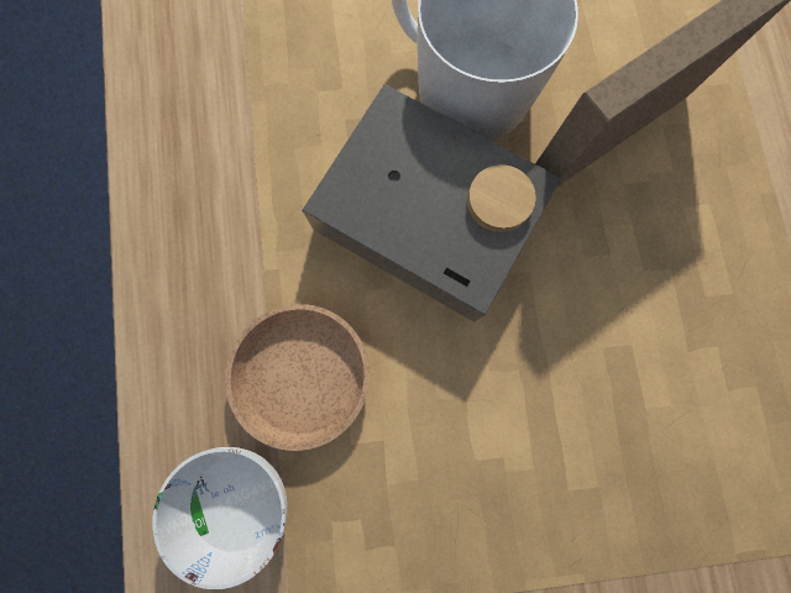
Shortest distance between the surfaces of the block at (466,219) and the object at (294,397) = 4.2 cm
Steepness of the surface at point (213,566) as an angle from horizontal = 71 deg
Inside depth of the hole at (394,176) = 0.4 cm
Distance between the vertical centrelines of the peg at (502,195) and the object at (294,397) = 15.9 cm
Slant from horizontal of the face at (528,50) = 85 deg
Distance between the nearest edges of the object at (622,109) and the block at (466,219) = 0.5 cm
